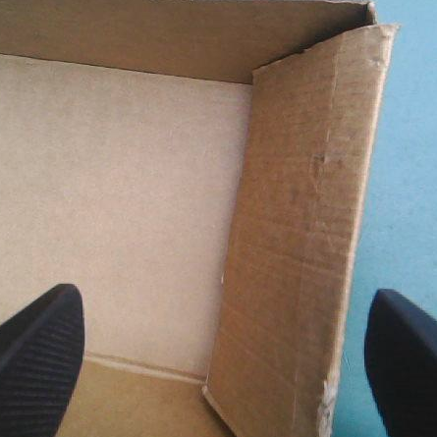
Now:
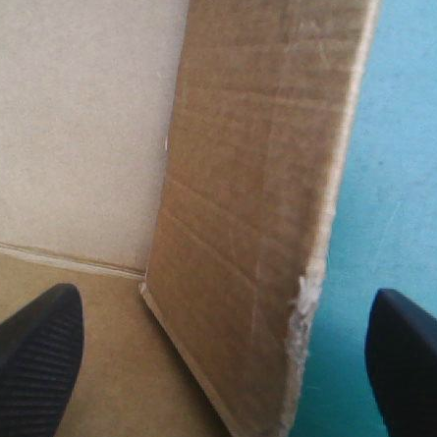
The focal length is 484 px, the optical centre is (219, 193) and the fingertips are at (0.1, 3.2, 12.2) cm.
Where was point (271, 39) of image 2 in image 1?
[298, 225]
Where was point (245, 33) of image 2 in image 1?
[281, 217]
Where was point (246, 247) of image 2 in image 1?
[287, 360]
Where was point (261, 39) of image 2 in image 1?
[292, 223]
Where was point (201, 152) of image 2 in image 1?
[251, 290]
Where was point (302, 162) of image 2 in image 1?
[322, 307]
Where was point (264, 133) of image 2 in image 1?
[296, 284]
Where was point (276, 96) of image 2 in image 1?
[303, 262]
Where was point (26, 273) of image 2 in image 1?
[110, 377]
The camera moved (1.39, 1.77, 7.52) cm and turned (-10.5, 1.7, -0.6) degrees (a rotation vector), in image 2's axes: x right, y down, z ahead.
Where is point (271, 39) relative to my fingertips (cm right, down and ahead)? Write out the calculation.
Match in image 1: (298, 225)
Lens distortion: small
Corrected for the turn = (298, 225) rotated by (10.5, -1.7, 0.6) degrees = (284, 137)
Disparity in y = 137 - 39 = 98 px
Pixels from centre = 137 - 193 = -56 px
Depth = (focal length × move down - pixels from centre × move ahead) / disparity = (484 × 1.77 - (-56) × 7.52) / 98 = (856.68 - (-421.12)) / 98 = 1277.8 / 98 = 13.0 cm
Right of the camera = (x - centre x) × depth / focal length = (271 - 219) × 13.0 / 484 = 1.4 cm
Down from the camera = (y - centre y) × depth / focal length = (39 - 193) × 13.0 / 484 = -4.1 cm
Offset = (right, down, depth) - fingertips = (1.4, -4.1, 13.0) - (0.1, 3.2, 12.2) = (1.3, -7.3, 0.8) cm
If I closed now, would that point be between the fingertips? no
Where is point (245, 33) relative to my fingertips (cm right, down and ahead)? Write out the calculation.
Match in image 1: (281, 217)
Lens distortion: small
Corrected for the turn = (281, 217) rotated by (10.5, -1.7, 0.6) degrees = (267, 129)
Disparity in y = 129 - 33 = 96 px
Pixels from centre = 129 - 193 = -64 px
Depth = (focal length × move down - pixels from centre × move ahead) / disparity = (484 × 1.77 - (-64) × 7.52) / 96 = (856.68 - (-481.28)) / 96 = 1337.96 / 96 = 13.9 cm
Right of the camera = (x - centre x) × depth / focal length = (245 - 219) × 13.9 / 484 = 0.7 cm
Down from the camera = (y - centre y) × depth / focal length = (33 - 193) × 13.9 / 484 = -4.6 cm
Offset = (right, down, depth) - fingertips = (0.7, -4.6, 13.9) - (0.1, 3.2, 12.2) = (0.6, -7.8, 1.7) cm
If I closed now, would that point be between the fingertips? no
